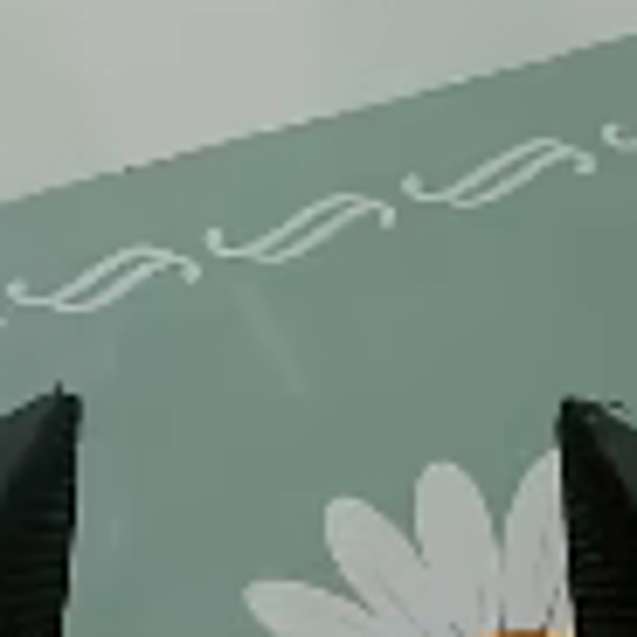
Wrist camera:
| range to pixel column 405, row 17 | 267 millimetres |
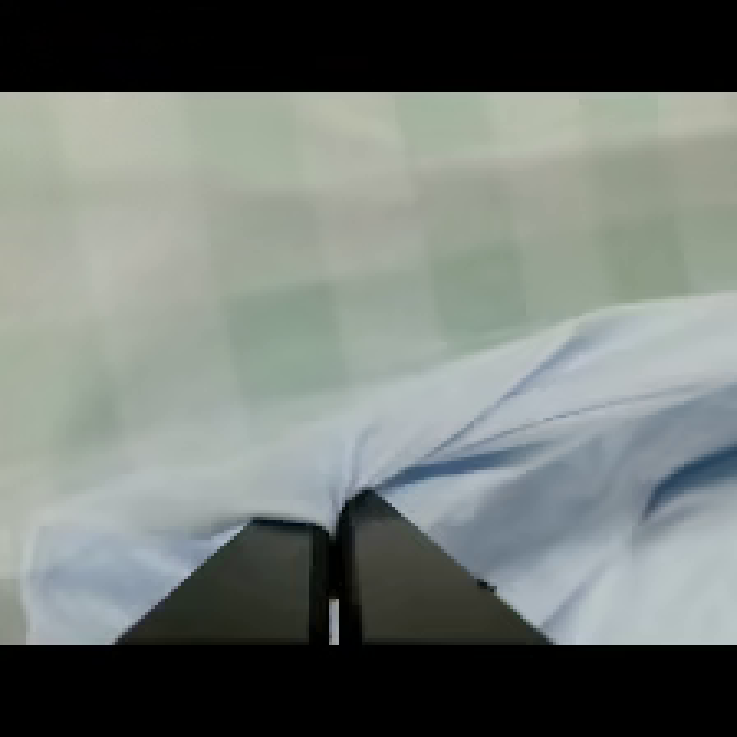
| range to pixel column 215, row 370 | 259 millimetres |
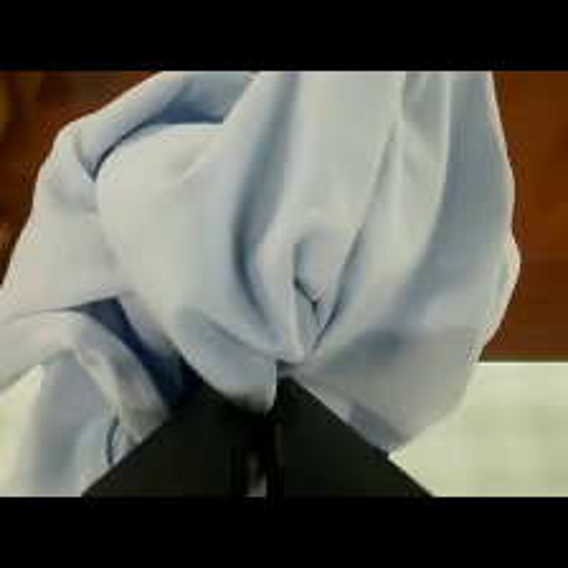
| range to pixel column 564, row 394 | 693 millimetres |
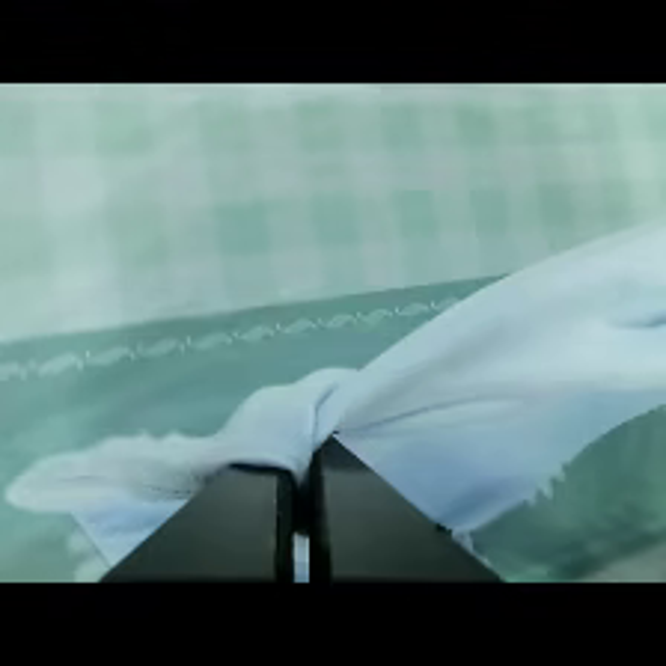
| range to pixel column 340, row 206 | 561 millimetres |
